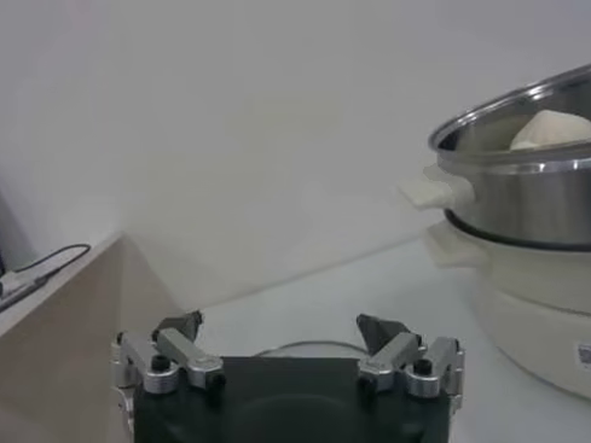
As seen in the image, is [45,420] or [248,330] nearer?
[248,330]

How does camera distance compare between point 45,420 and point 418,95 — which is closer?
point 418,95

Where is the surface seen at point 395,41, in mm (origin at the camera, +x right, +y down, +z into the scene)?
(153, -277, 624)

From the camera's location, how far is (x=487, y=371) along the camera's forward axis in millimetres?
404

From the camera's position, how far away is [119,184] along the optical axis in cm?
68.1

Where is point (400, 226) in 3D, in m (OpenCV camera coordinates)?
(0.181, 0.008, 0.707)

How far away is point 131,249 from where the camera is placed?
716mm

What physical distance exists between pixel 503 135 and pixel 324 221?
32.2cm

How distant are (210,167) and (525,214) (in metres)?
0.50

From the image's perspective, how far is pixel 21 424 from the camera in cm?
83.9

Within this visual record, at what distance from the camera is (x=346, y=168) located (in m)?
0.68

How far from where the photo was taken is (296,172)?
68.0 centimetres

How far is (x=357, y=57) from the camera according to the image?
0.63 meters

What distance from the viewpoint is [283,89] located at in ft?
2.11

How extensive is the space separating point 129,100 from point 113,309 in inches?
15.68

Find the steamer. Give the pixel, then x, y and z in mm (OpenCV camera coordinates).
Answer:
[554, 180], at (165, -26, 266)

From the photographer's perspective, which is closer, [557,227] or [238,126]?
[557,227]

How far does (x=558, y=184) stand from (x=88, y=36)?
67.1cm
